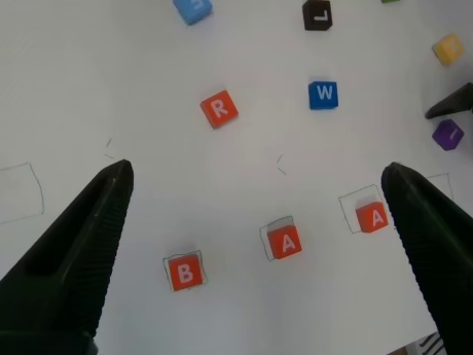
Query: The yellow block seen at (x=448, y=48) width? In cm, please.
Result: 3.7
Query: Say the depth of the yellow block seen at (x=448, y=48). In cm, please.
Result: 43.5
